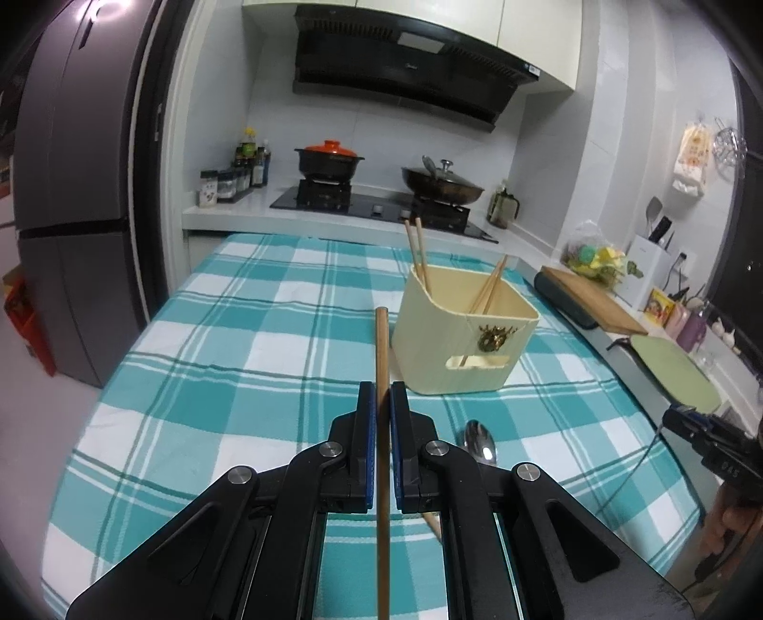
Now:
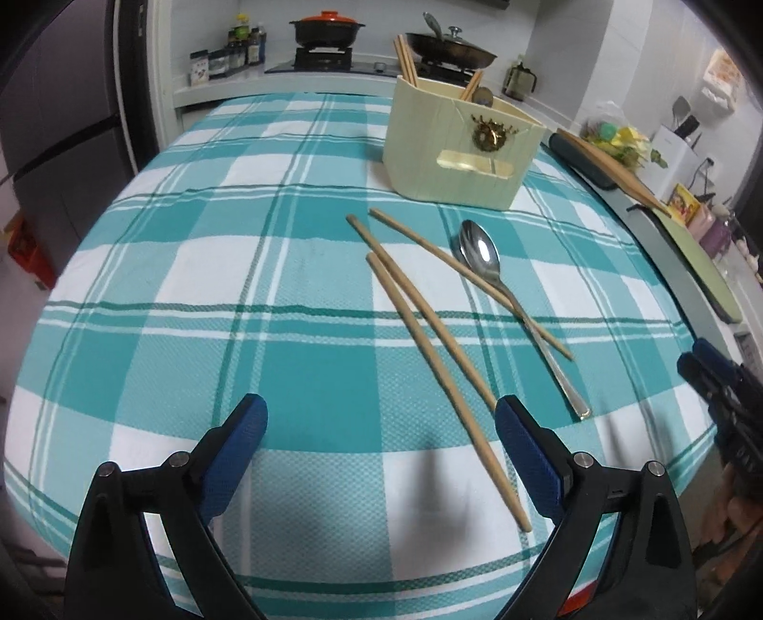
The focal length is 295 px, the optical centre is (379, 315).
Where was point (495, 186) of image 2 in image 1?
[493, 374]
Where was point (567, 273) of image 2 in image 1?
[552, 441]
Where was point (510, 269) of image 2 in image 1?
[504, 455]
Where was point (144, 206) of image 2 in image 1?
[168, 372]
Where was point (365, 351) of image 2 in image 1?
[398, 546]
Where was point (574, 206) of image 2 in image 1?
[559, 359]
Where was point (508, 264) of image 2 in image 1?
[503, 450]
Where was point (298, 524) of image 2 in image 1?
out of view
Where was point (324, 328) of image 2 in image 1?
[365, 531]
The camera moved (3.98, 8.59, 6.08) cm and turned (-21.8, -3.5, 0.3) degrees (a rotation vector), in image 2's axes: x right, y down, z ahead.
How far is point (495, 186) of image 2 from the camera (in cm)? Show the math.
Match in image 1: (493, 374)
Lens distortion: too large to triangulate
Depth by eye: about 29.5 cm
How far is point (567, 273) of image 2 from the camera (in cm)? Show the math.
Match in image 1: (552, 441)
Lens distortion: too large to triangulate
Depth by eye: about 27.7 cm
